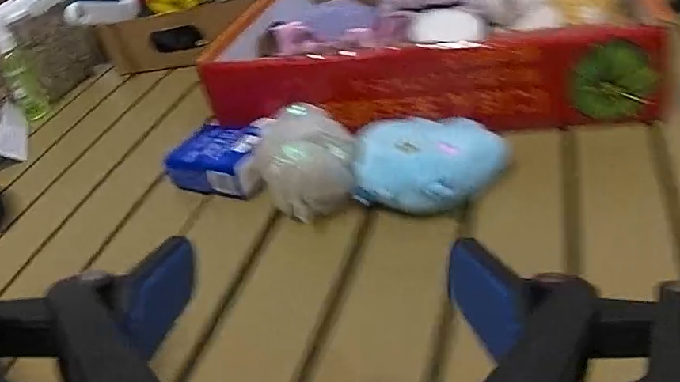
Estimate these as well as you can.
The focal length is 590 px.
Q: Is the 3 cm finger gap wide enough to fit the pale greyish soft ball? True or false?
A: false
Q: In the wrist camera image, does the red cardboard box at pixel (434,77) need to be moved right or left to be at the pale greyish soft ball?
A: left
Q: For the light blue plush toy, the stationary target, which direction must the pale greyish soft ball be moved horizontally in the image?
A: right
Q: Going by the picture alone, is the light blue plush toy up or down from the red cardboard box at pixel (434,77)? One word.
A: down
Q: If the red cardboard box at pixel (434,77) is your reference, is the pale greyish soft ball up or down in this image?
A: down
